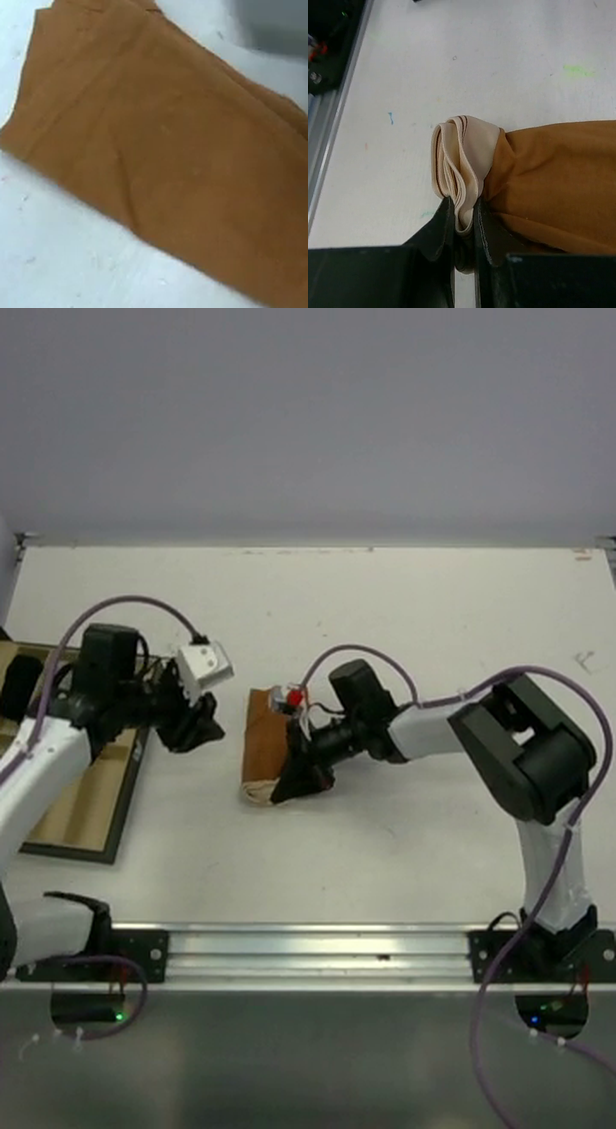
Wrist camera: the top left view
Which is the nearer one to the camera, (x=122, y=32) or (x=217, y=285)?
(x=217, y=285)

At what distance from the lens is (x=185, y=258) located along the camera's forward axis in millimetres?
279

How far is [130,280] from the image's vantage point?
0.279 metres

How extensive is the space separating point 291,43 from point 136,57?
15.2 cm

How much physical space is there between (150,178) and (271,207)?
57 millimetres

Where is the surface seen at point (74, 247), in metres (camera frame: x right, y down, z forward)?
(-0.036, 0.043, 0.286)

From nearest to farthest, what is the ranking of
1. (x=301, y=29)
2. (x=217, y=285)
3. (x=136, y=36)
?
(x=301, y=29)
(x=217, y=285)
(x=136, y=36)

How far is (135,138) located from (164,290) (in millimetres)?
72

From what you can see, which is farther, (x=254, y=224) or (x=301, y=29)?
(x=254, y=224)

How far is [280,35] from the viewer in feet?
0.498

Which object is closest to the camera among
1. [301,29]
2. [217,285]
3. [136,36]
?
[301,29]

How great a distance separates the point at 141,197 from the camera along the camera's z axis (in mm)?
287

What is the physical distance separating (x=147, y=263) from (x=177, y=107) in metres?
0.074

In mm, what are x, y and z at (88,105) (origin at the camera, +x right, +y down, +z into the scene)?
(-30, -22, 297)

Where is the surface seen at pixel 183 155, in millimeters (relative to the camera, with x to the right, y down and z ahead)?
(14, 1, 289)

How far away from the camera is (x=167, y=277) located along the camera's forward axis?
0.912ft

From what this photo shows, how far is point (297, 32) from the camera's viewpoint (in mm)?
149

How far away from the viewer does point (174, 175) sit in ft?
0.942

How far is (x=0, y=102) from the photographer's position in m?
0.307

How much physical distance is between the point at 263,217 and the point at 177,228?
4.0cm

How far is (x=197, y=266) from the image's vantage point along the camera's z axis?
10.91 inches

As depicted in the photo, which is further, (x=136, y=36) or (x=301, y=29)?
(x=136, y=36)
